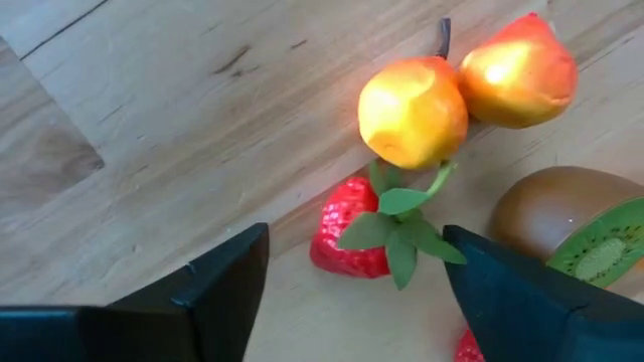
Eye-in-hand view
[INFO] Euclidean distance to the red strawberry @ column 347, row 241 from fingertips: 1.6 centimetres.
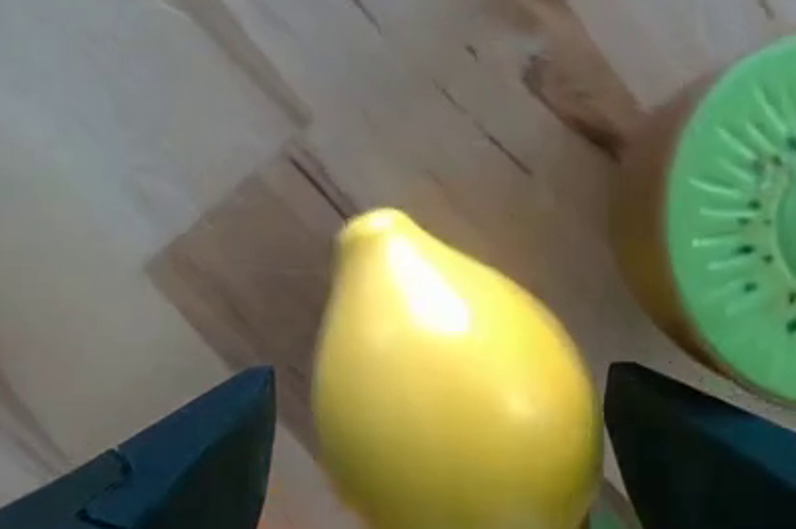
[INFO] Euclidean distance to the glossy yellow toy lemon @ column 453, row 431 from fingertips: 2.7 centimetres.
